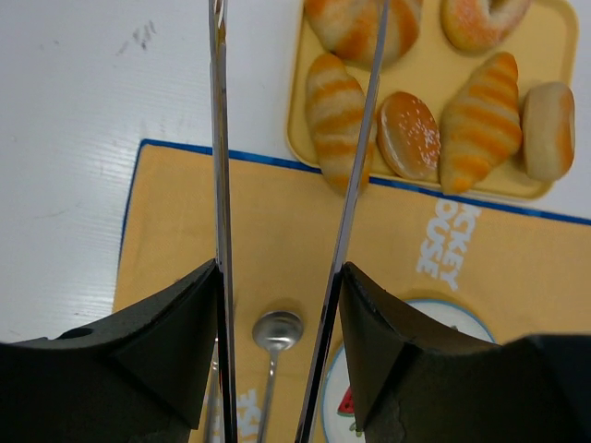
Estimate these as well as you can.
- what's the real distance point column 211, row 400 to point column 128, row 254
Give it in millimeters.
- Straight line: 159 millimeters.
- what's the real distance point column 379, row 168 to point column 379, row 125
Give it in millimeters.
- Straight line: 42 millimeters.
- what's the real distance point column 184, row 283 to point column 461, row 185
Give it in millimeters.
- Straight line: 311 millimeters.
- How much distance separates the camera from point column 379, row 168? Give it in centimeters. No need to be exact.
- Roughly 36 centimeters from the viewpoint.
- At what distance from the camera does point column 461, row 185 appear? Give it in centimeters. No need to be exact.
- It's about 35 centimeters away.
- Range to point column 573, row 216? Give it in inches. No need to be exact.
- Around 16 inches.
